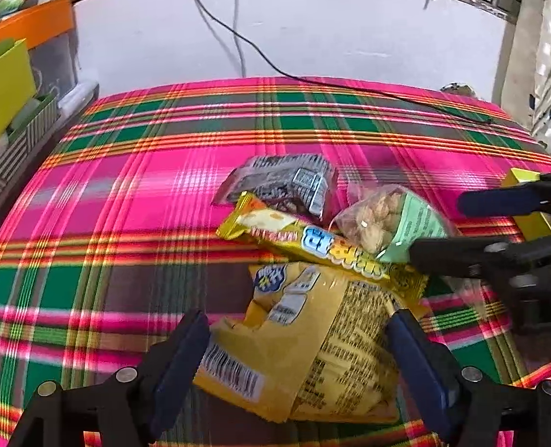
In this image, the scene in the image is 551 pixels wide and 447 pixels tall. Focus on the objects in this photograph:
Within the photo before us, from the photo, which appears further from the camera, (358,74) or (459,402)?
(358,74)

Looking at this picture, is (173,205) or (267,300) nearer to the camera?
(267,300)

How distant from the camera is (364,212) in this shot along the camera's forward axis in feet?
0.56

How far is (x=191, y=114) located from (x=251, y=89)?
104 mm

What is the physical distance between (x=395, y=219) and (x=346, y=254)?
3.5cm

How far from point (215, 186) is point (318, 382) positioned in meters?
0.18

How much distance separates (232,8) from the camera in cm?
47.5

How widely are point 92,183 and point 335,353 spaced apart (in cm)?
26.4

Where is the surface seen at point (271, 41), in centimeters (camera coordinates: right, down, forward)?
(-1.3, -37.2, 53.2)

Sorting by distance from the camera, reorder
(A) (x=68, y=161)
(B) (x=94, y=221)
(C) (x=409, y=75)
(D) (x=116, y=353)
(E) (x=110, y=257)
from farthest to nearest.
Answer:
(C) (x=409, y=75) → (A) (x=68, y=161) → (B) (x=94, y=221) → (E) (x=110, y=257) → (D) (x=116, y=353)

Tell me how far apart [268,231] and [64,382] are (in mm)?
162

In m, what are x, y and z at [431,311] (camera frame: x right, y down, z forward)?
(0.099, 0.055, 0.166)

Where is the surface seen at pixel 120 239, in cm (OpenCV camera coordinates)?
(-11.6, 1.1, 20.3)

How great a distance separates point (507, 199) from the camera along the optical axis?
0.14 meters

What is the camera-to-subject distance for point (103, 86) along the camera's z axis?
1.803ft

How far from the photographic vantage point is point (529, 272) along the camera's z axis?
2.80 inches

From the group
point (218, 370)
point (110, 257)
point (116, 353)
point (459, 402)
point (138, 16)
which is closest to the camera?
point (459, 402)

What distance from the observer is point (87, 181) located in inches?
9.99

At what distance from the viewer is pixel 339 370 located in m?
0.10

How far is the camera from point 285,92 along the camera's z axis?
1.279ft

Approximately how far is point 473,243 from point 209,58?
0.60m

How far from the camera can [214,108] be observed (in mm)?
352
